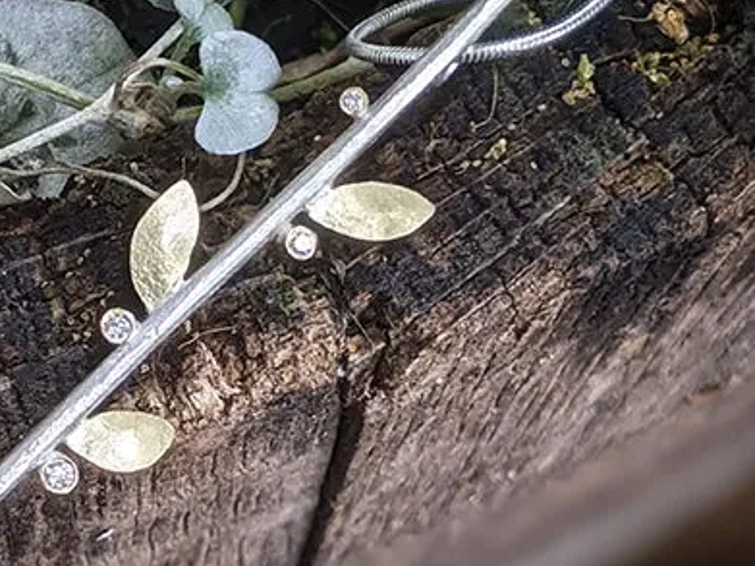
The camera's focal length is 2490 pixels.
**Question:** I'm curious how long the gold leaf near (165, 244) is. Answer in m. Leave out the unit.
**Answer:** 0.010

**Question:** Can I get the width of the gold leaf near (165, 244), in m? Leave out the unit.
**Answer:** 0.005

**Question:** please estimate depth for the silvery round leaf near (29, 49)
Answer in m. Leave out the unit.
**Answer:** 0.207

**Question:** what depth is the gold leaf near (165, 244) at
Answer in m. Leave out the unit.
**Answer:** 0.194

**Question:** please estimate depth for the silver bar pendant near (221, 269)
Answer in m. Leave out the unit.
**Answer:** 0.193

